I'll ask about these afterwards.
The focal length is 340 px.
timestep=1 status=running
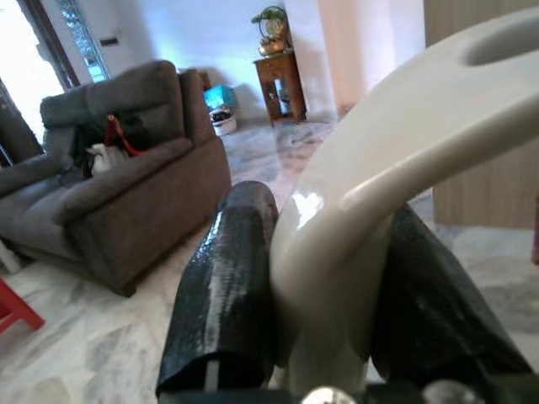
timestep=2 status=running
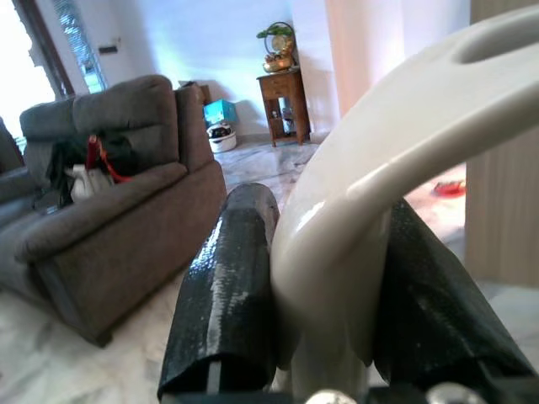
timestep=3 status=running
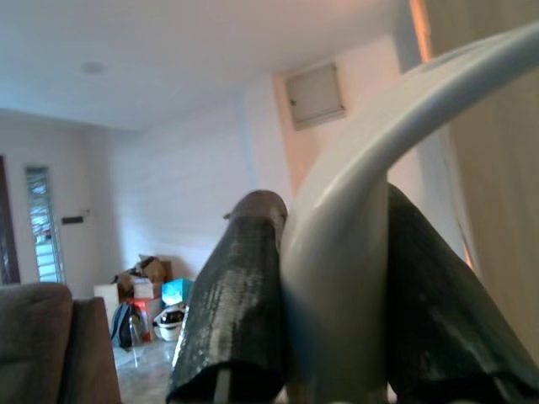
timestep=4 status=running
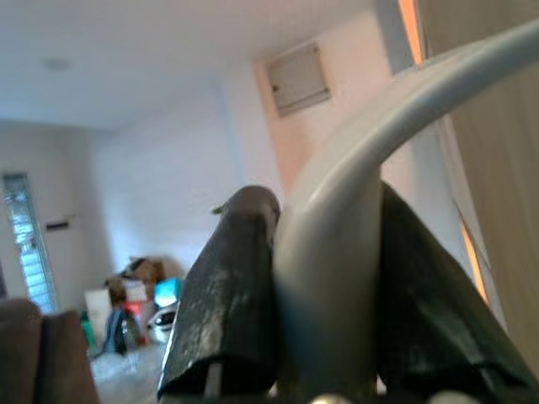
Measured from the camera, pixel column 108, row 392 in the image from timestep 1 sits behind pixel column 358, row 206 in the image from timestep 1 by 94.9 centimeters.
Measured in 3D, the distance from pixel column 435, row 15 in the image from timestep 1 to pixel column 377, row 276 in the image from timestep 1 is 114.2 centimeters.
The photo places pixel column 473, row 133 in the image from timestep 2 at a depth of 6.3 centimeters.
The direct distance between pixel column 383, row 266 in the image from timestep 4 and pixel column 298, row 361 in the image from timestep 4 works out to 2.4 centimeters.
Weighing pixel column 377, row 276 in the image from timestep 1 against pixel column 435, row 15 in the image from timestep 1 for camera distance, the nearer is pixel column 377, row 276 in the image from timestep 1.
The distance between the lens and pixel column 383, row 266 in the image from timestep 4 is 6.4 centimeters.
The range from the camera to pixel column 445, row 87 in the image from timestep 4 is 7.8 centimeters.
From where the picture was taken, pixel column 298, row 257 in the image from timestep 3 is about 5.9 centimeters away.
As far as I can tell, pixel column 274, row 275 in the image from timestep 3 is 6.2 centimeters from the camera.
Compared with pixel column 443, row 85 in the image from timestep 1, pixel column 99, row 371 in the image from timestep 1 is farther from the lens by 102.8 centimeters.
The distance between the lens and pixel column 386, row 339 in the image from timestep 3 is 6.3 centimeters.
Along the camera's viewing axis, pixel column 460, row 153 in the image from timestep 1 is 6.3 centimeters out.
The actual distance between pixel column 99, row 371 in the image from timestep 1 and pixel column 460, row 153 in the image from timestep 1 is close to 132.0 centimeters.
